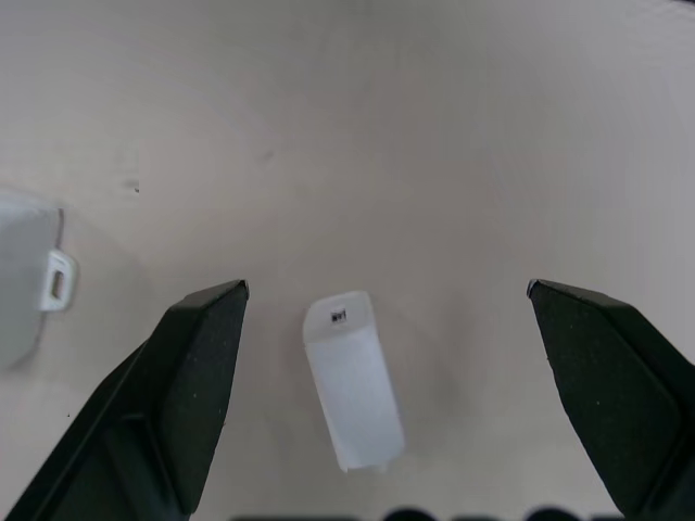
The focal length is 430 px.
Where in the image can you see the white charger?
[354,397]

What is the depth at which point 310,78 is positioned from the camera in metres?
0.14

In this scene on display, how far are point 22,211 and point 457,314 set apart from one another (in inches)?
5.59

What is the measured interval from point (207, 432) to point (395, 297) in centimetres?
8.7

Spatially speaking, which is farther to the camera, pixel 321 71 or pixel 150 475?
pixel 321 71

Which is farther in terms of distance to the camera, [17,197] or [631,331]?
[17,197]

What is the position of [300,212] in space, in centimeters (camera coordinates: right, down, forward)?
(-1.6, -1.7, 14.7)

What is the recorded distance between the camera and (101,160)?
14.0cm

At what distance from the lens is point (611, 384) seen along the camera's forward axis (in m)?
0.07

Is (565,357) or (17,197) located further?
(17,197)

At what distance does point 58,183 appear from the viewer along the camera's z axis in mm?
140

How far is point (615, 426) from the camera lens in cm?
7.3

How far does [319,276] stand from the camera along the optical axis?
0.485ft

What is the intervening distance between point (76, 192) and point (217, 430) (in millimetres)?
104

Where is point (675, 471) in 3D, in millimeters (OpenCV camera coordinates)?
(48, 30, 62)

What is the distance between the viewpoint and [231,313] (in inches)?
3.64

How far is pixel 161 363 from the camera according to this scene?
0.07 meters

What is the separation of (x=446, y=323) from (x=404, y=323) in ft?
0.05
